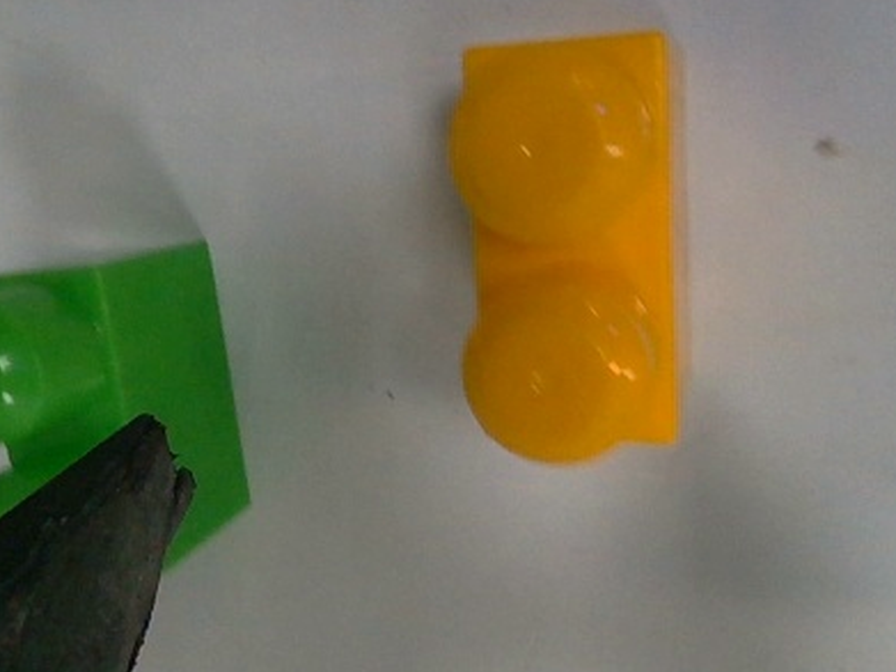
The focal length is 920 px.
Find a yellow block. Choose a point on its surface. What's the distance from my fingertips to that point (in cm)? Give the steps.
Where the fingertips would meet: pixel (545, 447), depth: about 10.2 cm
Yellow block: pixel (562, 124), depth: about 12.8 cm
Ahead = object depth - fingertip depth = 12.8 - 10.2 = 2.6 cm
Right of the fingertips: about 0.5 cm
Down from the fingertips: about -4.0 cm
Total distance = sqrt(ahead^2 + right^2 + down^2) = sqrt(2.6^2 + 0.5^2 + (-4.0)^2) = 4.8 cm
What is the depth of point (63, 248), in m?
0.23
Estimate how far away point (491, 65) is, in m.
0.14
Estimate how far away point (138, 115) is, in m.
0.22
